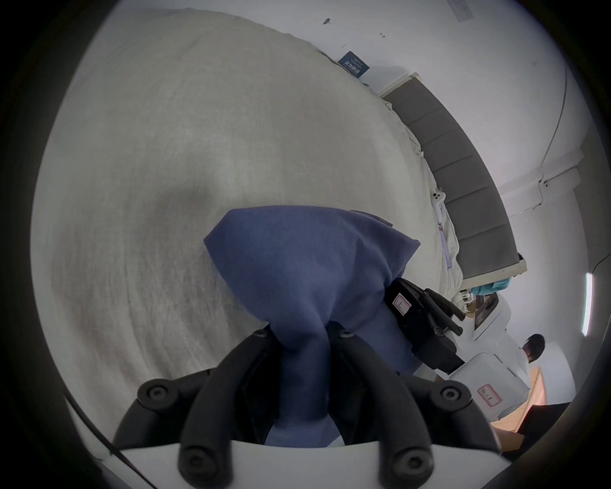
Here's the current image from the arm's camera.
Is it more than 5 centimetres from the camera to point <361, 361>?
(1) No
(2) Yes
Answer: (2)
Work out which of point <170, 291> and point <290, 87> is closer to the camera.
(1) point <290, 87>
(2) point <170, 291>
Answer: (2)
Please report the distance between the lens and point <367, 212>.
(1) 13.0 centimetres
(2) 23.4 centimetres
Answer: (2)
Checking: how far is point <394, 120> from my camera right now?
(1) 32.1 centimetres
(2) 121.2 centimetres
(3) 62.3 centimetres
(4) 16.5 centimetres
Answer: (3)
Estimate how far point <329, 123> lies from point <450, 189> in the physical scene.
(1) 119.1 centimetres
(2) 67.0 centimetres
Answer: (2)
Camera distance of point <450, 189>?
(1) 40.9 centimetres
(2) 58.1 centimetres
(3) 28.8 centimetres
Answer: (2)
